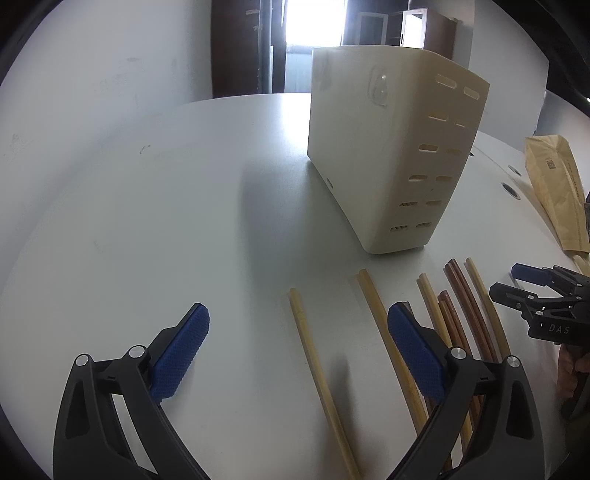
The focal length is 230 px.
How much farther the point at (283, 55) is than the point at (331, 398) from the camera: 209 centimetres.
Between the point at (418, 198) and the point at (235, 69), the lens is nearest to the point at (418, 198).
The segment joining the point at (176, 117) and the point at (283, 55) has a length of 271 centimetres.
